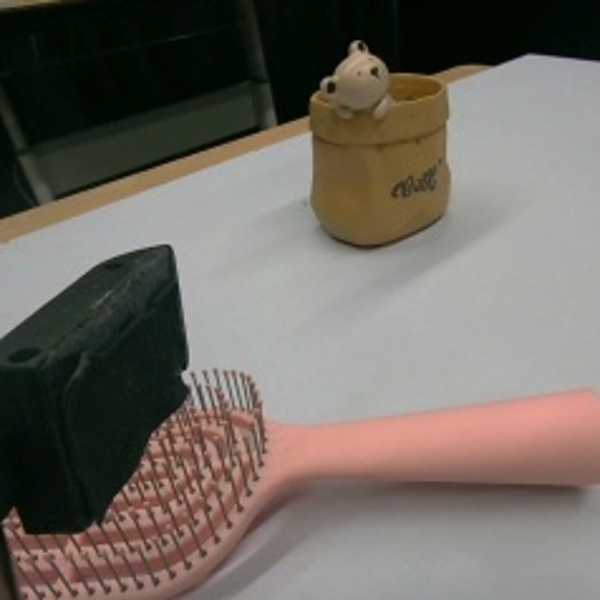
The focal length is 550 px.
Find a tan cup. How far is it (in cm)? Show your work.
Position in the image: (381, 167)
Opposite edges: (313, 160), (444, 160)
Size in pixels = 444 - 313 = 131 px
Real size: about 7.4 cm
Distance from the camera = focal length * real size / size in pixels = 550 * 7.4 / 131 = 31.1 cm
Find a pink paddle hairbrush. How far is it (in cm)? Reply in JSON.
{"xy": [225, 460], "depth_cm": 17.3}
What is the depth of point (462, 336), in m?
0.245
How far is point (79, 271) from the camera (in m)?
0.324
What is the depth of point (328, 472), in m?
0.171
